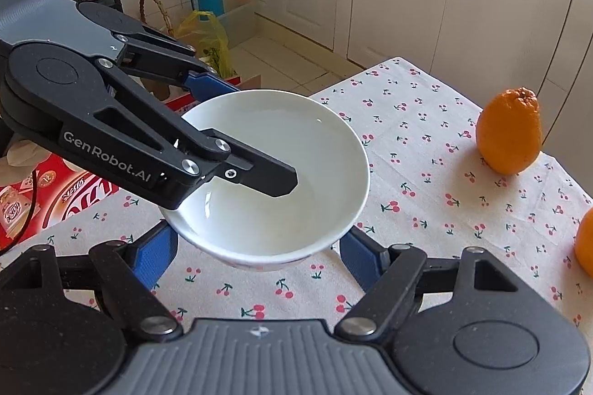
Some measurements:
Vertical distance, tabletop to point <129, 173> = 17.0 cm
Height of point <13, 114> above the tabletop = 19.4 cm
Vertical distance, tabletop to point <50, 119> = 19.1 cm
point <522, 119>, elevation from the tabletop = 7.3 cm
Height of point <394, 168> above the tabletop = 0.0 cm
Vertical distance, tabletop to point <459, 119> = 0.0 cm
